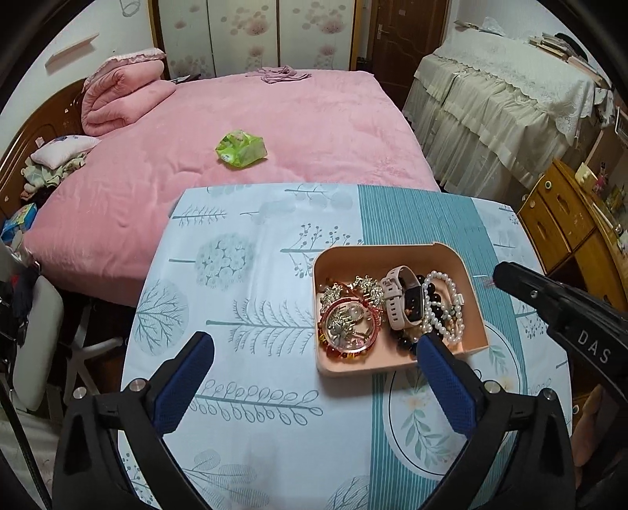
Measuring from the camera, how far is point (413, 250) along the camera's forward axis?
0.261 metres

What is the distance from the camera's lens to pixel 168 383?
6.9 centimetres

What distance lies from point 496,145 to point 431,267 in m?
1.003

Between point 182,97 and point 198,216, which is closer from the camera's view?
point 198,216

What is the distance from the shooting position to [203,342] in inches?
3.93

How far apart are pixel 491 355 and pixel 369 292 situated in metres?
0.187

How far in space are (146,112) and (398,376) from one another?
1.821 metres

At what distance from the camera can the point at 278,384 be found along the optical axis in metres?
0.219

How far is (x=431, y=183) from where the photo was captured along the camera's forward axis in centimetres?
61.1

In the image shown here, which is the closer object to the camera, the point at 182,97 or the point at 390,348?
the point at 390,348

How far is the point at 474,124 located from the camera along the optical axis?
2.911ft

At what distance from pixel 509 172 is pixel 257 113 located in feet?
3.678

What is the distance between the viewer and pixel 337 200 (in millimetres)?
360

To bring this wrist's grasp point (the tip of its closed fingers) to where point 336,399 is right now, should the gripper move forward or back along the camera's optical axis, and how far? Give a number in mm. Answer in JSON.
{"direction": "forward", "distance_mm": 81}

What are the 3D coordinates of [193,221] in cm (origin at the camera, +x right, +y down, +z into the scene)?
(-18.3, -6.9, 33.5)

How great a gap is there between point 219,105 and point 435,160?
131.1cm

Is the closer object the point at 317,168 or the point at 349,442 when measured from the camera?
the point at 349,442

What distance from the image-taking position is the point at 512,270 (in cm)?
11.9

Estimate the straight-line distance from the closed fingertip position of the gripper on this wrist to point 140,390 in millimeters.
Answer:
93

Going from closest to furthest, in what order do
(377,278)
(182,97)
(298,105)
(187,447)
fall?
(187,447), (377,278), (298,105), (182,97)

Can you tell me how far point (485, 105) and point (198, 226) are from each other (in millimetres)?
1358

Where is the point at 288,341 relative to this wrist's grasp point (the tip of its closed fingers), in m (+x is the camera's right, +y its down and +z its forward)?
(-0.025, 0.044, 0.114)

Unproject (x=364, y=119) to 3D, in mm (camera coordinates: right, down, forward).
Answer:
(201, -573, 798)

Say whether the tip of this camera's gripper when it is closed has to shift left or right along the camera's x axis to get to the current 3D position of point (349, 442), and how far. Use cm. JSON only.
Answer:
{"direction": "right", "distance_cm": 3.6}

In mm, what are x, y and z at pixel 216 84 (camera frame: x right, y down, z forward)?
(-666, -1264, 1226)

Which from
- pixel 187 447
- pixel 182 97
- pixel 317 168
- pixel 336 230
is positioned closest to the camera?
pixel 187 447

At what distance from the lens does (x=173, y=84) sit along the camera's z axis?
1.230 meters
